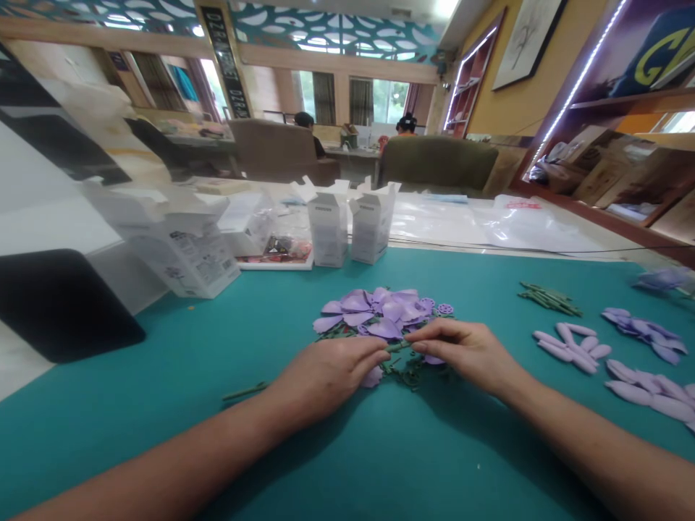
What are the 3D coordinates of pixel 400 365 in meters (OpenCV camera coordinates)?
(0.070, 0.184, 0.292)

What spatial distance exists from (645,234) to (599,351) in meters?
0.639

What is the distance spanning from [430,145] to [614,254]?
125.3cm

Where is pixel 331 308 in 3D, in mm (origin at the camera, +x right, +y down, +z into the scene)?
(-24, 106, 392)

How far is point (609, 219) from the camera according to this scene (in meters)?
0.637

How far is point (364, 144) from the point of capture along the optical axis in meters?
3.933

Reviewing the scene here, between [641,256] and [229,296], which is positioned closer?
[229,296]

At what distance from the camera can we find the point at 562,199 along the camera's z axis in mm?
840

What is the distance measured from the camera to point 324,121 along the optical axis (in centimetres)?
565.8

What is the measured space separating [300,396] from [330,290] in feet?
0.850

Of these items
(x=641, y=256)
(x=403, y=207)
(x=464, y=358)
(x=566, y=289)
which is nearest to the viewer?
(x=464, y=358)

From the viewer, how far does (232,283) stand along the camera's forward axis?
1.588 ft

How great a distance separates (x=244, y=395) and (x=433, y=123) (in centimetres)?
671.1

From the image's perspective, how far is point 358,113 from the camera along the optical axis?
5.431 m

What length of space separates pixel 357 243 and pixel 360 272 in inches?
3.27

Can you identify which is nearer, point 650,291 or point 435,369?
point 435,369

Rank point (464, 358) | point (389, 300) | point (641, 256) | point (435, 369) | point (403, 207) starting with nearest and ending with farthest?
point (464, 358) → point (435, 369) → point (389, 300) → point (641, 256) → point (403, 207)

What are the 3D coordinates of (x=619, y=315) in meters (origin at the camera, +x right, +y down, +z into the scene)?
(0.510, 0.139, 0.338)

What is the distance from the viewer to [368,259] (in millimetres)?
513

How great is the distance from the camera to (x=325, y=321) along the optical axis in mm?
368

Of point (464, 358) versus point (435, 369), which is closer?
point (464, 358)

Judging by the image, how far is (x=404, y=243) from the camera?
61.9cm

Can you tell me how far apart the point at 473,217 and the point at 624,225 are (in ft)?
1.571
